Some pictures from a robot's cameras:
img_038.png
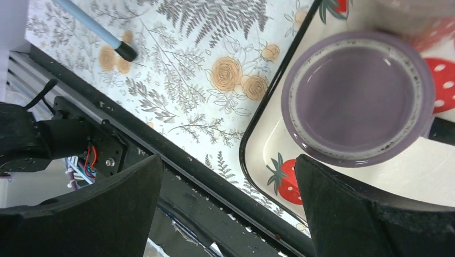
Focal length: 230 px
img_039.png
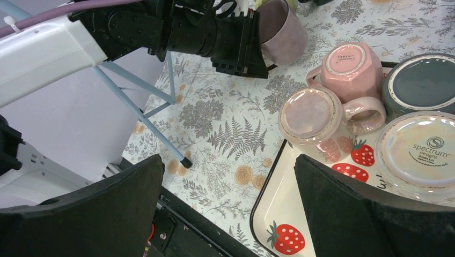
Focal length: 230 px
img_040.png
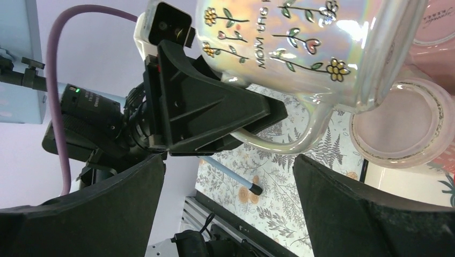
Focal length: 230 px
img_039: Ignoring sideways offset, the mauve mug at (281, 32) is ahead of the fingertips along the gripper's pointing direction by 28.4 cm.
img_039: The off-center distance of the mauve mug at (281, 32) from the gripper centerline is 8.6 cm to the right.
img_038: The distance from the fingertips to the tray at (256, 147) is 10.7 cm.
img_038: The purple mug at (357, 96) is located 8.6 cm from the end effector's fingertips.
